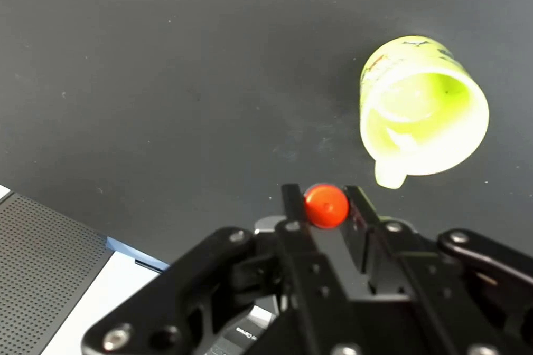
Along the camera's viewing axis, the marker at pixel (326,208) is 153 millimetres out.
In reality, the marker at pixel (326,208) is 18 millimetres wide.
